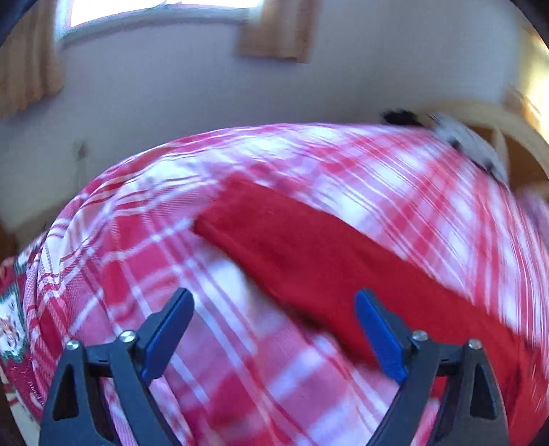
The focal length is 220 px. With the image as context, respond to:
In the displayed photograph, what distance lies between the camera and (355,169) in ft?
1.04

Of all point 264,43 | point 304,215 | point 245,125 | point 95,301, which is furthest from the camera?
point 245,125

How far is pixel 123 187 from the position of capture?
7.71 inches

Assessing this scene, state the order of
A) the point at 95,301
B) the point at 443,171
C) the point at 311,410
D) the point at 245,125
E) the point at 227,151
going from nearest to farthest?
the point at 311,410
the point at 95,301
the point at 227,151
the point at 443,171
the point at 245,125

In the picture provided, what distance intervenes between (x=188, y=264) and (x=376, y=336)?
0.13m

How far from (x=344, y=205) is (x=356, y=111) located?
5.709 ft

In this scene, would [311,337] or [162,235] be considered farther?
[162,235]

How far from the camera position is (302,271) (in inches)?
6.33

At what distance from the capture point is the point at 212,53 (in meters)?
0.77

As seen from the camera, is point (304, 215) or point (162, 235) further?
point (304, 215)

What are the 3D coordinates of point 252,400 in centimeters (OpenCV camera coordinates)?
(-1.2, 9.6, 9.1)

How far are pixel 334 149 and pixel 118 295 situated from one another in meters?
0.37

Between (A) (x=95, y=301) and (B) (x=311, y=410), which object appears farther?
(A) (x=95, y=301)

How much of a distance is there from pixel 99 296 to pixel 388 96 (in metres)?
2.06

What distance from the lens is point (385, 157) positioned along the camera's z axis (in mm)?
396

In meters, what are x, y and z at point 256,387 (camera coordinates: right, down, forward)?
(-0.010, 0.091, 0.098)

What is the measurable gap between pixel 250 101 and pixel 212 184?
40.75 inches

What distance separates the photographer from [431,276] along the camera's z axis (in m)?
0.19

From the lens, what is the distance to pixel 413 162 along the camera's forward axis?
428 mm

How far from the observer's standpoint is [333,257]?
0.17 meters

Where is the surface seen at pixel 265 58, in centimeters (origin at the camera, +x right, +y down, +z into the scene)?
(-4.6, -85.2, 91.1)

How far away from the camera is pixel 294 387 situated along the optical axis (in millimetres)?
105

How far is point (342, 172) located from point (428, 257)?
165mm
